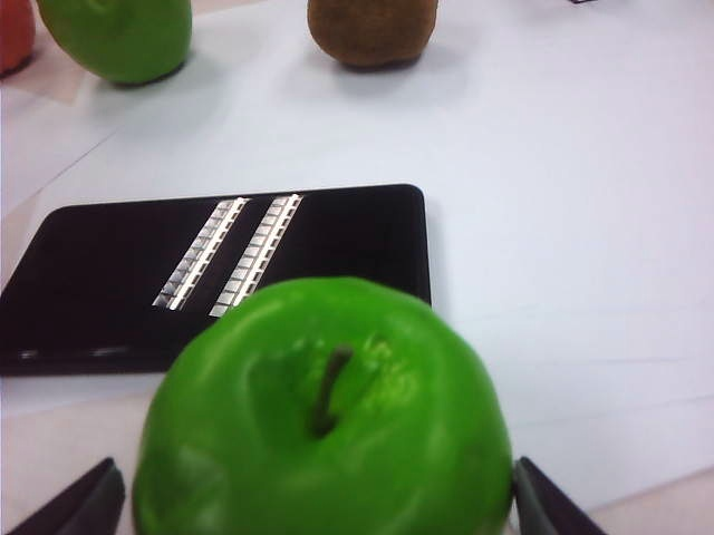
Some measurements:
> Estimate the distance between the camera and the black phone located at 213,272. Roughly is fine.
The camera is 19 cm from the black phone located at 213,272.
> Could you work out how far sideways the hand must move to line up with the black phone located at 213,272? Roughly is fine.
5 cm left to line up with the black phone located at 213,272.
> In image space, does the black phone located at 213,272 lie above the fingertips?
Yes.
